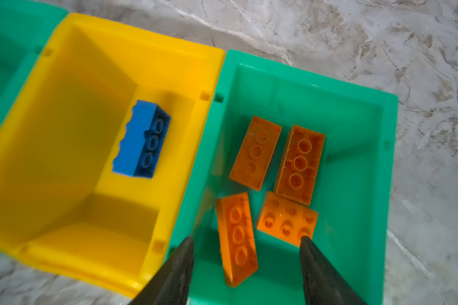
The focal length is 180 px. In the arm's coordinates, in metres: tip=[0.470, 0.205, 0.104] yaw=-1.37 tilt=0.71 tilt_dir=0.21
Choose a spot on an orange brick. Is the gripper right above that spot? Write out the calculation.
Orange brick: at (296, 176)
Spot straight below the gripper: (248, 227)
Offset right in the image ~ 0.044 m
Offset up in the image ~ 0.042 m
Image right, in the arm's axes = (cos(yaw), sin(yaw)) = (cos(-1.37), sin(-1.37)) = (0.199, -0.980)
Image up, in the arm's axes = (-sin(yaw), cos(yaw)) = (0.980, 0.199)
Move = offset right * image right + offset up * image up = 0.044 * (0.199, -0.980) + 0.042 * (0.980, 0.199) = (0.050, -0.035) m
Goal = tip + move = (0.470, 0.205) + (0.050, -0.035) = (0.520, 0.170) m
Length of the move = sqrt(0.050**2 + (-0.035)**2) = 0.061 m
Lined up (within 0.02 m)? 0.061 >= 0.02, so no
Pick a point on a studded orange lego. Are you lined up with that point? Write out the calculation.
Studded orange lego: at (239, 256)
Spot straight below the gripper: (248, 227)
Offset right in the image ~ -0.007 m
Offset up in the image ~ -0.020 m
Image right, in the arm's axes = (cos(yaw), sin(yaw)) = (cos(-1.37), sin(-1.37)) = (0.199, -0.980)
Image up, in the arm's axes = (-sin(yaw), cos(yaw)) = (0.980, 0.199)
Move = offset right * image right + offset up * image up = -0.007 * (0.199, -0.980) + (-0.020) * (0.980, 0.199) = (-0.021, 0.003) m
Goal = tip + move = (0.470, 0.205) + (-0.021, 0.003) = (0.449, 0.208) m
Length of the move = sqrt((-0.021)**2 + 0.003**2) = 0.021 m
Lined up (within 0.02 m)? 0.021 >= 0.02, so no
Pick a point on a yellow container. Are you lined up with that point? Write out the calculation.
Yellow container: at (87, 221)
Spot straight below the gripper: (248, 227)
Offset right in the image ~ -0.153 m
Offset up in the image ~ 0.002 m
Image right, in the arm's axes = (cos(yaw), sin(yaw)) = (cos(-1.37), sin(-1.37)) = (0.199, -0.980)
Image up, in the arm's axes = (-sin(yaw), cos(yaw)) = (0.980, 0.199)
Move = offset right * image right + offset up * image up = -0.153 * (0.199, -0.980) + 0.002 * (0.980, 0.199) = (-0.028, 0.150) m
Goal = tip + move = (0.470, 0.205) + (-0.028, 0.150) = (0.442, 0.355) m
Length of the move = sqrt((-0.028)**2 + 0.150**2) = 0.153 m
Lined up (within 0.02 m)? 0.153 >= 0.02, so no
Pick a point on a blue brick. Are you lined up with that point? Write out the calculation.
Blue brick: at (134, 163)
Spot straight below the gripper: (248, 227)
Offset right in the image ~ -0.099 m
Offset up in the image ~ 0.050 m
Image right, in the arm's axes = (cos(yaw), sin(yaw)) = (cos(-1.37), sin(-1.37)) = (0.199, -0.980)
Image up, in the arm's axes = (-sin(yaw), cos(yaw)) = (0.980, 0.199)
Move = offset right * image right + offset up * image up = -0.099 * (0.199, -0.980) + 0.050 * (0.980, 0.199) = (0.029, 0.107) m
Goal = tip + move = (0.470, 0.205) + (0.029, 0.107) = (0.499, 0.312) m
Length of the move = sqrt(0.029**2 + 0.107**2) = 0.111 m
Lined up (within 0.02 m)? 0.111 >= 0.02, so no
